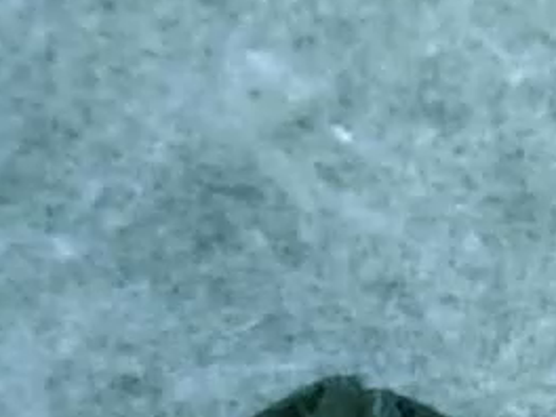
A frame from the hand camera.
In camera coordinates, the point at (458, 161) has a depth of 0.109 metres.
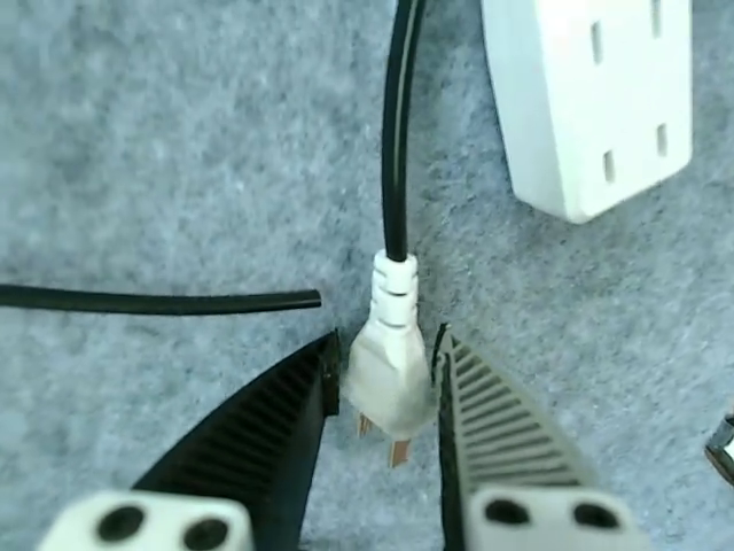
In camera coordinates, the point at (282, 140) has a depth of 0.096 metres.
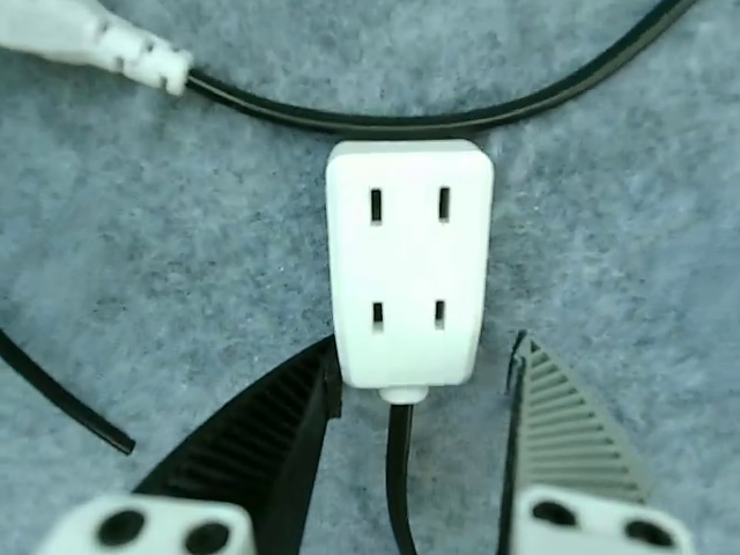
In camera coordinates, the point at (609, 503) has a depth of 0.075 metres.
